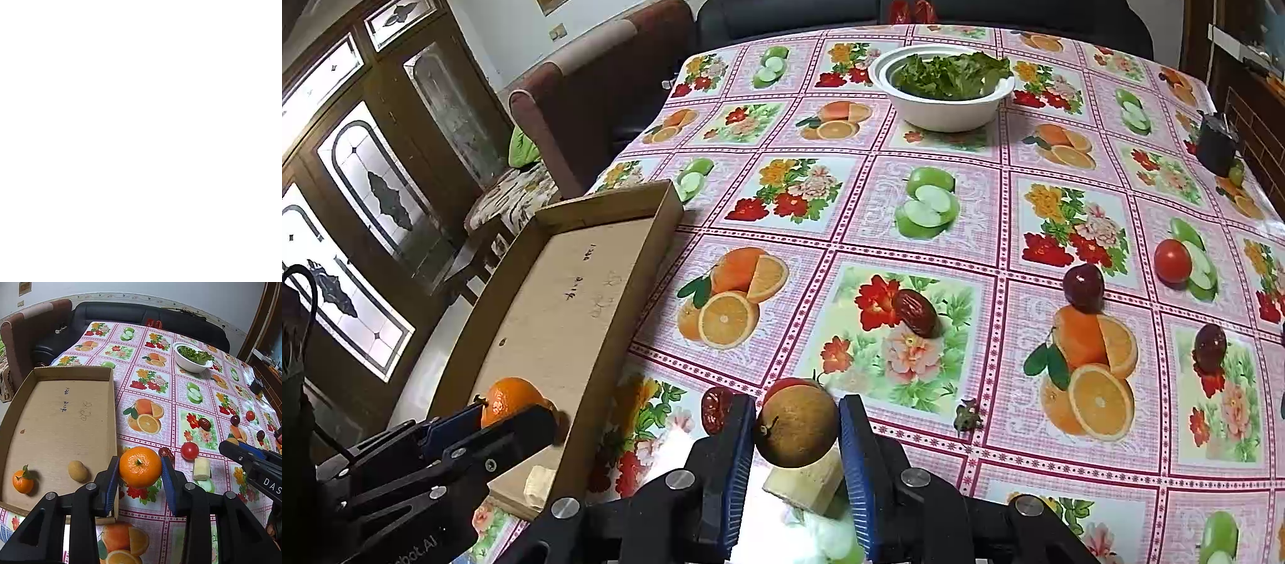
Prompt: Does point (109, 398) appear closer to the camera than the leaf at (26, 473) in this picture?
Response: Nope

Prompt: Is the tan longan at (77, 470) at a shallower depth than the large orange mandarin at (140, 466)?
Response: Nope

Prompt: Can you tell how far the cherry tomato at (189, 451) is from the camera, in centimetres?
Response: 22

